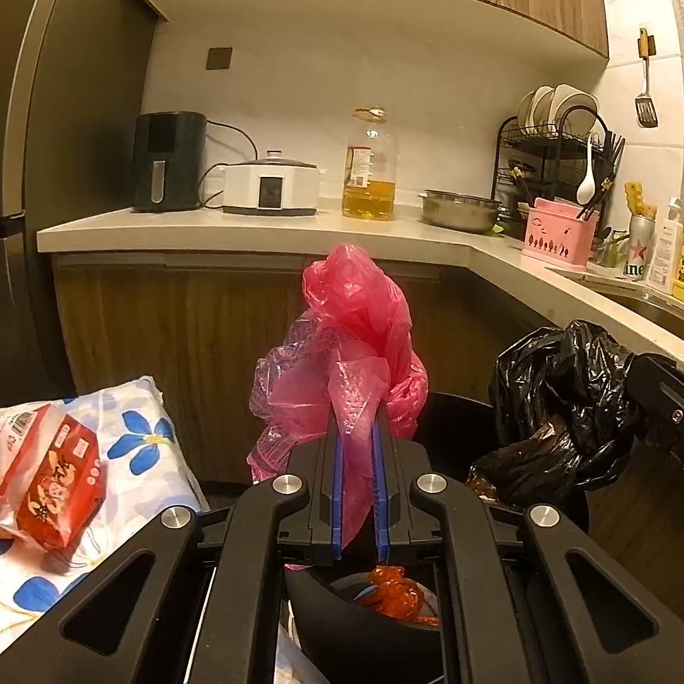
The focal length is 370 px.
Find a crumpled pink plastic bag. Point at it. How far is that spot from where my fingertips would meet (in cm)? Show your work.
Where the fingertips would meet: at (357, 420), depth: about 13.1 cm
Crumpled pink plastic bag: at (354, 347), depth: about 12.7 cm
Ahead = object depth - fingertip depth = 12.7 - 13.1 = -0.4 cm
Right of the fingertips: about -0.1 cm
Down from the fingertips: about -2.7 cm
Straight-line distance = sqrt(ahead^2 + right^2 + down^2) = sqrt((-0.4)^2 + (-0.1)^2 + (-2.7)^2) = 2.7 cm
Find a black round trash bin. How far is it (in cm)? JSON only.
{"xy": [454, 411], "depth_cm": 32.0}
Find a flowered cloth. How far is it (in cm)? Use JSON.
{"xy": [142, 470], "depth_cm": 28.0}
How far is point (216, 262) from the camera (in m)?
0.686
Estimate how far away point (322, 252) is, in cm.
69.7
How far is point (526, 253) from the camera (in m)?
0.742
